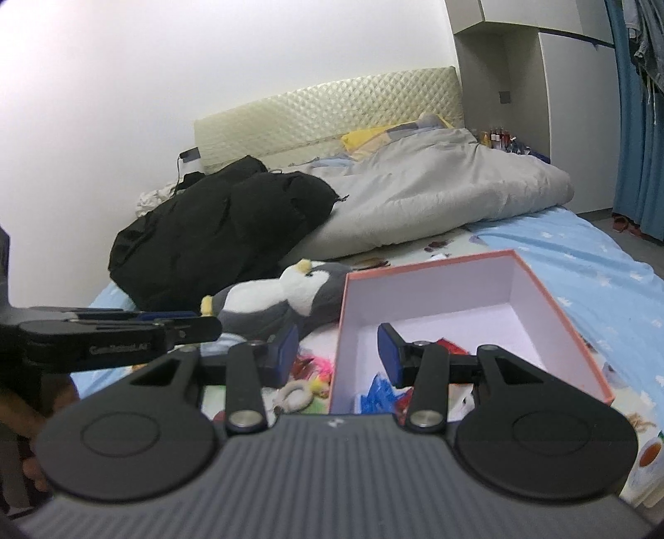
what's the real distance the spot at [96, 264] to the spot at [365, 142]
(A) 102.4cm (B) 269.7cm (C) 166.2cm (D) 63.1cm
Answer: C
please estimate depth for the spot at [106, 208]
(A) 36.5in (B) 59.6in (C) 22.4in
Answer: B
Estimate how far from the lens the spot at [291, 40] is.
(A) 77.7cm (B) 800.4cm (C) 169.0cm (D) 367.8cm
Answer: C
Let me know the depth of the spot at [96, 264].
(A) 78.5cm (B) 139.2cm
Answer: B
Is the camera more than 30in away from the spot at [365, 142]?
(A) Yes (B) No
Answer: A
